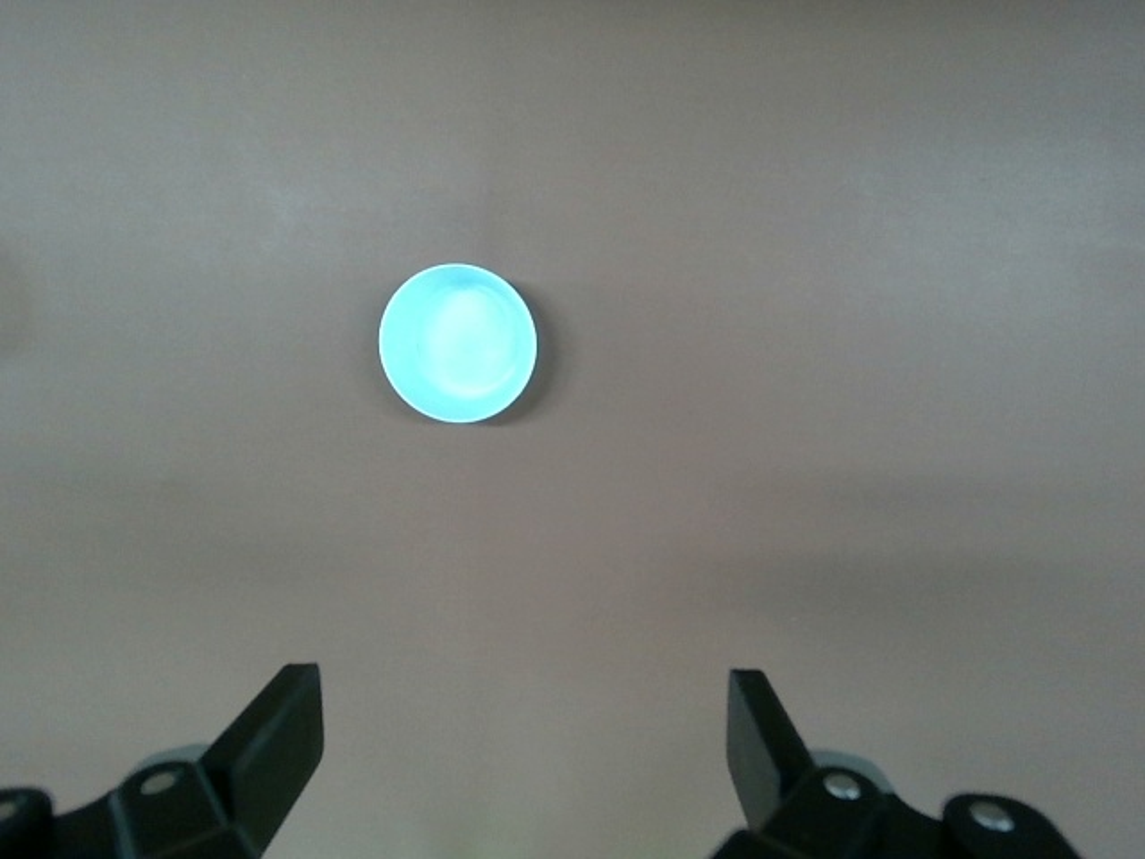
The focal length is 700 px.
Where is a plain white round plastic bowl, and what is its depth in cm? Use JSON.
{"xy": [455, 331], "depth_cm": 56.2}
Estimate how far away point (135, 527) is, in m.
0.603
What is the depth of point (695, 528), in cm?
58.6
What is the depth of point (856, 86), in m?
0.526
